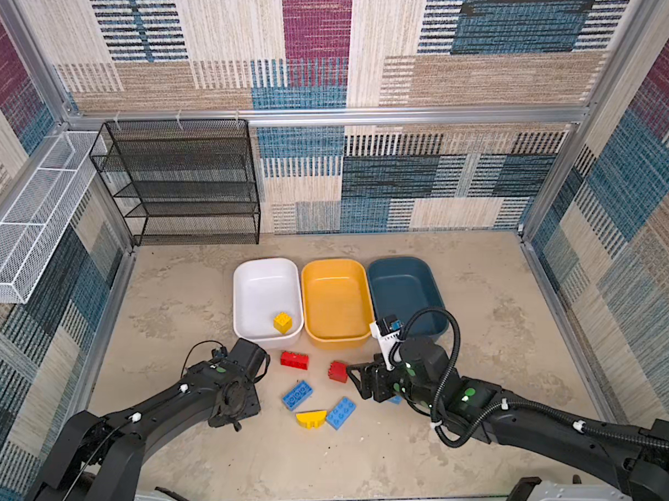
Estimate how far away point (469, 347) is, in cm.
99.7
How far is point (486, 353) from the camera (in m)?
0.988
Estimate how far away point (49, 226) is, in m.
0.729
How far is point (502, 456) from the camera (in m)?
0.842
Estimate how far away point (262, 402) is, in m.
0.918
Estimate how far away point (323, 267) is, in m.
1.079
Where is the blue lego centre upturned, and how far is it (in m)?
(299, 394), 0.908 m
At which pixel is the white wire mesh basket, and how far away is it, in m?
(70, 165), 0.912 m
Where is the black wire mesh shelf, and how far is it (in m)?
(173, 181), 1.122 m
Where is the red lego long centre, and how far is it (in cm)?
(287, 358), 95.4 cm
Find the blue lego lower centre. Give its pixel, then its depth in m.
(343, 409), 0.887 m
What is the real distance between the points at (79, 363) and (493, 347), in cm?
99.9
